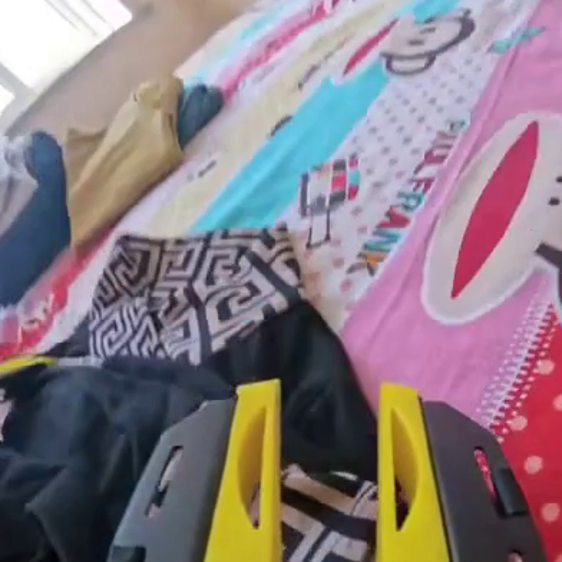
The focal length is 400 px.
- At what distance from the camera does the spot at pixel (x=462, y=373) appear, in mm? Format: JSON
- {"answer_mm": 176}
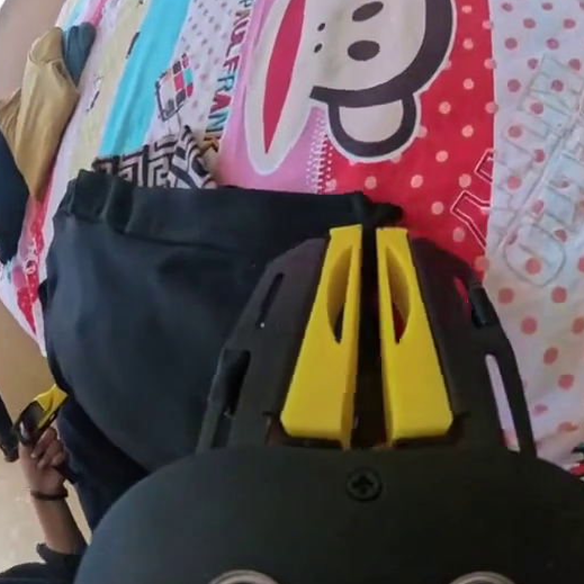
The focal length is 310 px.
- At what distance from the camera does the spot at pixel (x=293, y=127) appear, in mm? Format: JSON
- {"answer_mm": 210}
